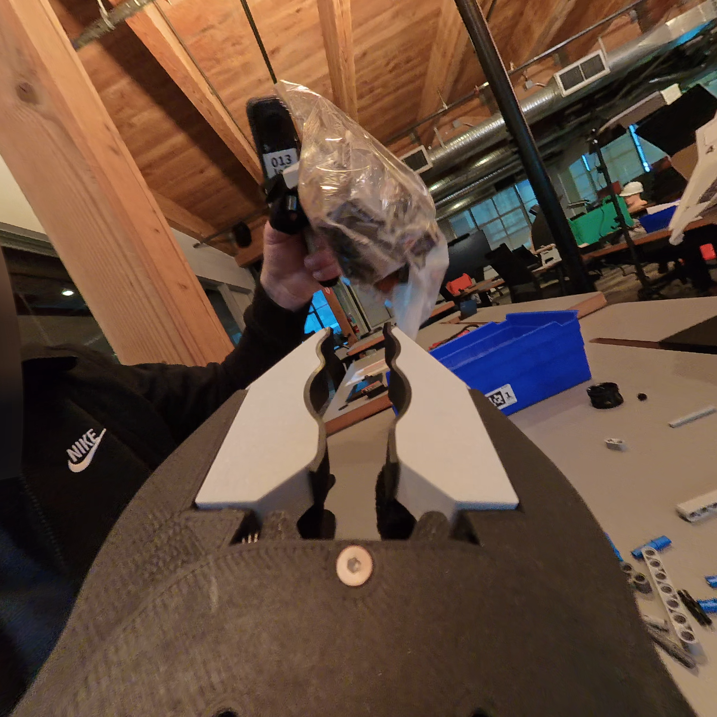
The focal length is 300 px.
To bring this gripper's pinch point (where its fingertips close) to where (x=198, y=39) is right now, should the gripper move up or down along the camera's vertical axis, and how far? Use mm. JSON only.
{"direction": "up", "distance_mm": 2421}

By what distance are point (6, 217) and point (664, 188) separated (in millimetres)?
4687

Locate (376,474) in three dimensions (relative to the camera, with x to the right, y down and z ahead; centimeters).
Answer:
(2.8, 17.8, 46.2)

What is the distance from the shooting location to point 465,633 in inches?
1.67

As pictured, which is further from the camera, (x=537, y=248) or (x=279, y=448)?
(x=537, y=248)

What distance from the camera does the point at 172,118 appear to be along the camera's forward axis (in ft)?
9.03

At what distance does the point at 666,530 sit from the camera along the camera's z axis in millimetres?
203

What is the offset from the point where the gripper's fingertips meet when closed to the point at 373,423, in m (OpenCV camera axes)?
(0.035, 0.165, 0.546)

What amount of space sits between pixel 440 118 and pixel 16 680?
20.359ft

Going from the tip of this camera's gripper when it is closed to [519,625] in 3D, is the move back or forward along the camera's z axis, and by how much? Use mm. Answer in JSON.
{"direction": "back", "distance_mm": 109}

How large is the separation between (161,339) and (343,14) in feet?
9.83

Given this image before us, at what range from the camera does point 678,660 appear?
146 millimetres

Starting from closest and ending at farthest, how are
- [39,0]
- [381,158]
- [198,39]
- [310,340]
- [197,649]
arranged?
[197,649] → [310,340] → [381,158] → [39,0] → [198,39]

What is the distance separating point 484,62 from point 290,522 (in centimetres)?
126.6

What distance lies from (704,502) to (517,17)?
223.89 inches

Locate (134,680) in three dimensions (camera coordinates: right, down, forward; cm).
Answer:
(-2.8, 4.1, 3.8)

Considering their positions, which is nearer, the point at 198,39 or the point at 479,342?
the point at 479,342

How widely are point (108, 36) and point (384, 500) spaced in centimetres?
333.5

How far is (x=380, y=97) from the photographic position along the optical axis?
3.75 m

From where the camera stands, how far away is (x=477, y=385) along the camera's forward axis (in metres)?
0.43

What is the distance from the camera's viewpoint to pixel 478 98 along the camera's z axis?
478.2 centimetres

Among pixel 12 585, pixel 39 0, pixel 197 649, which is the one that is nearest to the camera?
pixel 197 649

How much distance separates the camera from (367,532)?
0.34 metres

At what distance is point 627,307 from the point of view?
2.055 ft

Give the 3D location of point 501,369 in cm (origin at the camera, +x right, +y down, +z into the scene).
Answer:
(20.2, 1.6, 42.4)

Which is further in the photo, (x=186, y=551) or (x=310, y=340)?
(x=310, y=340)

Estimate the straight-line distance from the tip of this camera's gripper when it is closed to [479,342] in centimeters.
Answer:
52.7
